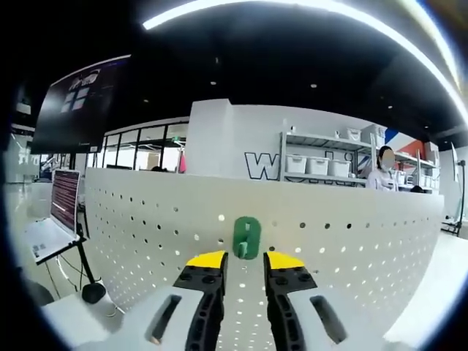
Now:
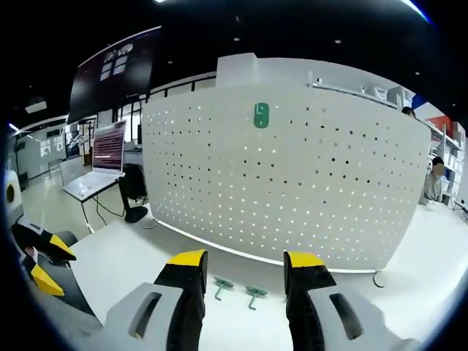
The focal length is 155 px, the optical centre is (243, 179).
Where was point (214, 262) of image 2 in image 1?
out of view
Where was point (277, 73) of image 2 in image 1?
[250, 121]
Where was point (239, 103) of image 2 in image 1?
[209, 213]
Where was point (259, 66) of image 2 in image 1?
[234, 113]
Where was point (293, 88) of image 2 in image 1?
[312, 191]
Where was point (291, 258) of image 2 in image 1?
on the gripper
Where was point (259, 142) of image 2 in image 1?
[246, 278]
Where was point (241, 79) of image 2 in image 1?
[214, 127]
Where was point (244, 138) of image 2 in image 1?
hidden
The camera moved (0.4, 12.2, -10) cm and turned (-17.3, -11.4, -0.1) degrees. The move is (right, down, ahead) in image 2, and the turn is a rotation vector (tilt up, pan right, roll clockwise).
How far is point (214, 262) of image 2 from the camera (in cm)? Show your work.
Match in image 1: out of view, so can't triangulate
Depth by eye: about 31.9 cm
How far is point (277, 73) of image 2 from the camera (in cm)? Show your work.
Match in image 1: (250, 121)
Lens distortion: too large to triangulate
Depth by eye: about 226.1 cm
